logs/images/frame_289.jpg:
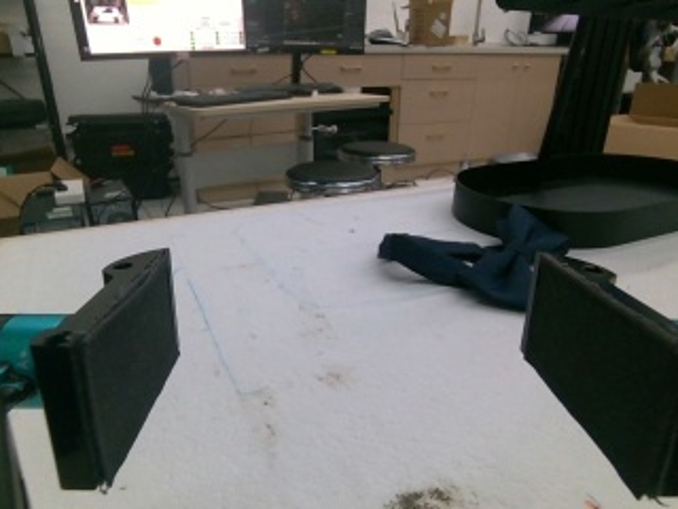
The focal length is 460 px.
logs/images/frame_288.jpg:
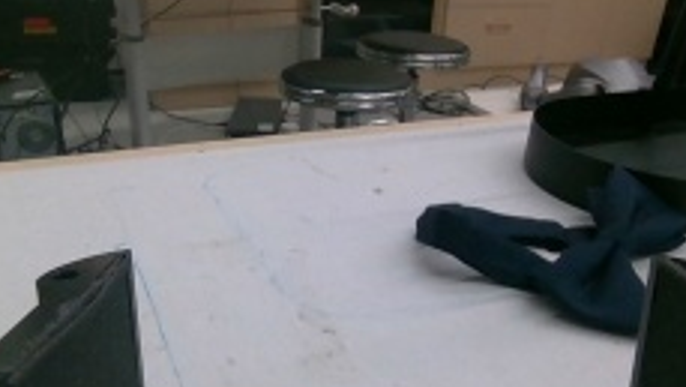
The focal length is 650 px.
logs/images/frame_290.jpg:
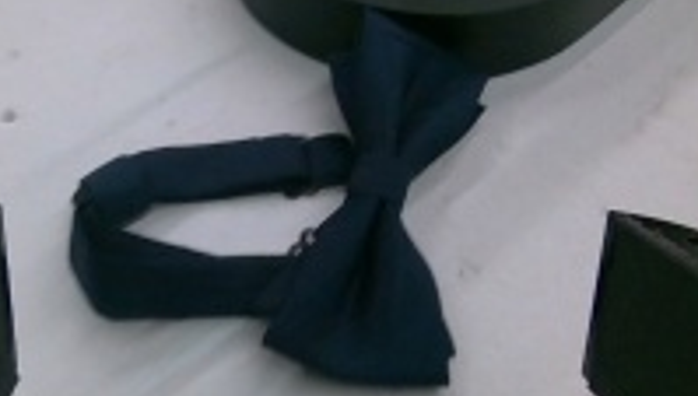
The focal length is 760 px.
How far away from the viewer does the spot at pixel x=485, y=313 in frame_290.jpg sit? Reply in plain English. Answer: Roughly 0.7ft.
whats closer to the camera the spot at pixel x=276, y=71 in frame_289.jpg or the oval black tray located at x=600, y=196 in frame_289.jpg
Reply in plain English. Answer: The oval black tray located at x=600, y=196 in frame_289.jpg, I think.
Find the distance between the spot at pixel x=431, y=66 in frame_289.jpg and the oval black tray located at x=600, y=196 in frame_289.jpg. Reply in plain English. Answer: I get 8.6ft.
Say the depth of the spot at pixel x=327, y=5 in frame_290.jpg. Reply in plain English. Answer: Somewhere near 0.8ft.
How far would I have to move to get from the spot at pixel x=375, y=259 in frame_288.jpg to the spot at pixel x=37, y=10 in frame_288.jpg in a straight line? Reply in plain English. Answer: I get 8.1ft.
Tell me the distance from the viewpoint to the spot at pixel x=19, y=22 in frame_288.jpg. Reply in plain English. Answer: Approximately 7.8ft.
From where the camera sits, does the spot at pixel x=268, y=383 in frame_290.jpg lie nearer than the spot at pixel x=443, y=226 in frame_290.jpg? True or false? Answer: true
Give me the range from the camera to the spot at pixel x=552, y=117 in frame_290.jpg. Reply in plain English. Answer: Looks like 0.9ft.
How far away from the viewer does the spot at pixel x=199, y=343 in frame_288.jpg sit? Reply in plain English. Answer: Approximately 0.8ft.
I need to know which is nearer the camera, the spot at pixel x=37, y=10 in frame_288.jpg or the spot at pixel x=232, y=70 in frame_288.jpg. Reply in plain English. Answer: It looks like the spot at pixel x=232, y=70 in frame_288.jpg is nearer.
